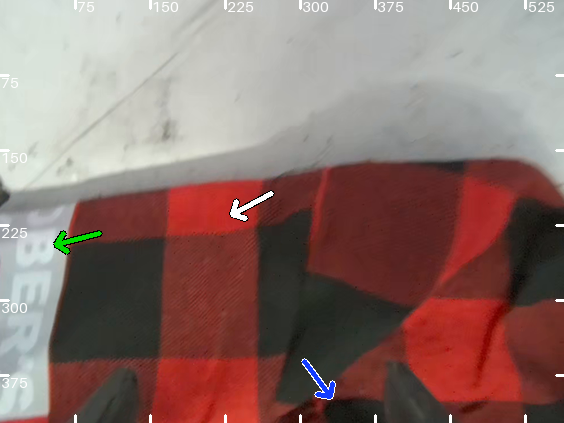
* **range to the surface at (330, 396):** 17 centimeters
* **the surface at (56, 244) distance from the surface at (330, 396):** 12 centimeters
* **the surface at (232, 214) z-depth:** 14 centimeters
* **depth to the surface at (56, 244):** 14 centimeters
